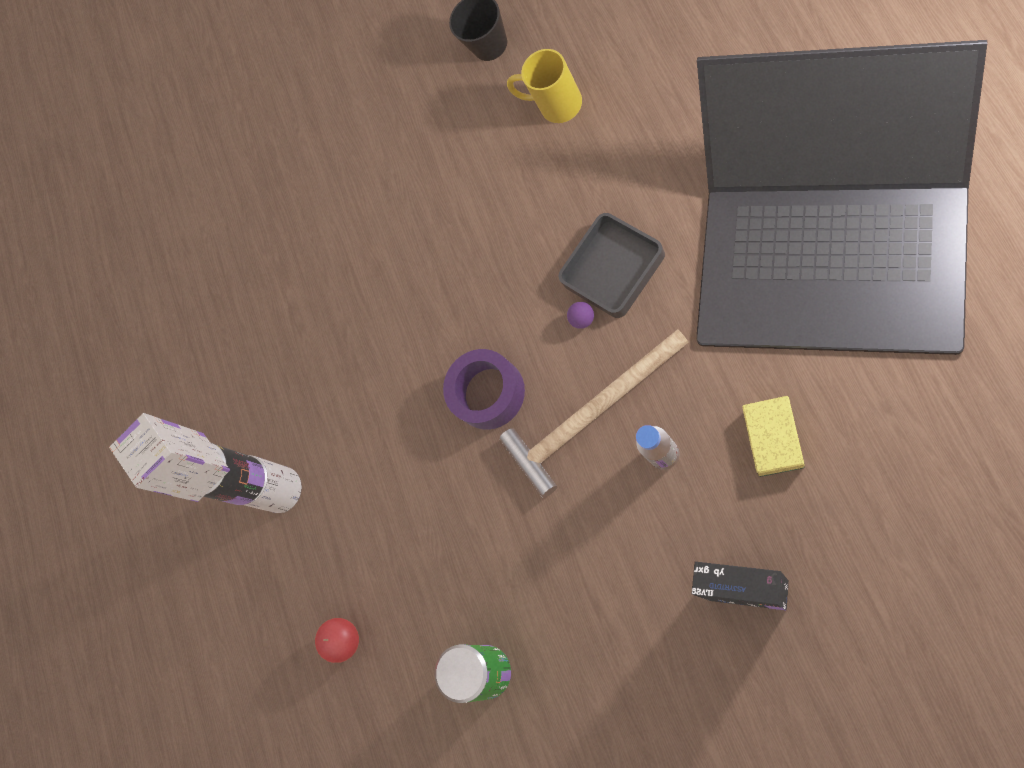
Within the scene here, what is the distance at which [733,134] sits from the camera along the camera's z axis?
1.411 meters

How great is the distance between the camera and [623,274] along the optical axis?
4.966 ft

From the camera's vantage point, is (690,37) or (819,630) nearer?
(819,630)

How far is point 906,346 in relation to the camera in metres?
1.353

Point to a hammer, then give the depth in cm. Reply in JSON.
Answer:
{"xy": [585, 416], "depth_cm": 145.5}

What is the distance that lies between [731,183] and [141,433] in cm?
88.5

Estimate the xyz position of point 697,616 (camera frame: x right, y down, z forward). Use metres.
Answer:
(0.249, 0.313, 1.363)

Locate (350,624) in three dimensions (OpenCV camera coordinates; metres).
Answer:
(-0.236, 0.351, 1.479)

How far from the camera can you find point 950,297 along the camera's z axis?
4.433 feet

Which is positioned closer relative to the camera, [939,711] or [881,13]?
[939,711]

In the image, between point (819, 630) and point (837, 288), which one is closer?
point (819, 630)

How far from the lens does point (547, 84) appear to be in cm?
161.6

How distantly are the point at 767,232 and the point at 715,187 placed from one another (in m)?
0.104

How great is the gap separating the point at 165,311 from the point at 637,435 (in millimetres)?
907

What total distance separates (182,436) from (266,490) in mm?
197

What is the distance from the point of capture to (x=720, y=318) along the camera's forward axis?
1442 mm

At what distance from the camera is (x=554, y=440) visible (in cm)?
146.0

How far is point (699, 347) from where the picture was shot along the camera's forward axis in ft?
4.767
